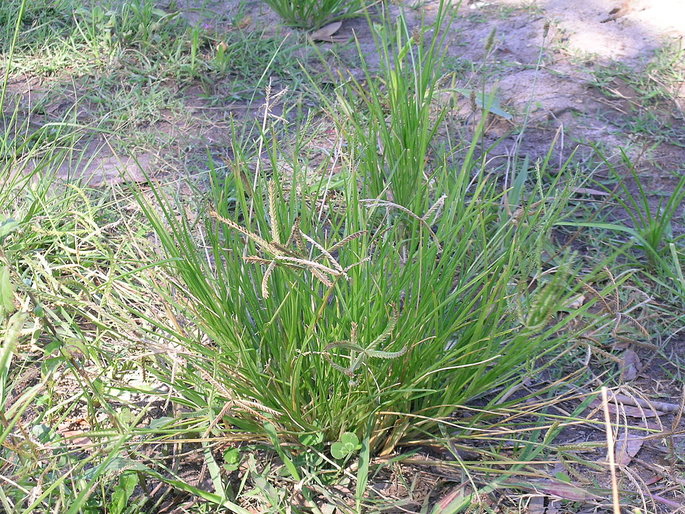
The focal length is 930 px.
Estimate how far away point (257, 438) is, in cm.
104.6
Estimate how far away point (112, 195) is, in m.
1.39
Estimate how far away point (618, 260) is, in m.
1.29
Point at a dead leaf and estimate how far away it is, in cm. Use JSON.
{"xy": [627, 409], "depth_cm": 113.4}
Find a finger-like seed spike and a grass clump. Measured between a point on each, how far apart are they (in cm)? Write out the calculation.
Finger-like seed spike: pixel (273, 211), depth ≈ 80.2 cm
Grass clump: pixel (361, 287), depth ≈ 96.6 cm
Difference across the image ≈ 10.6 cm
Depth difference = 96.6 − 80.2 = 16.4 cm
Straight-line distance = √(difference across the image² + depth difference²) = √(10.6² + 16.4²) = 19.5 cm
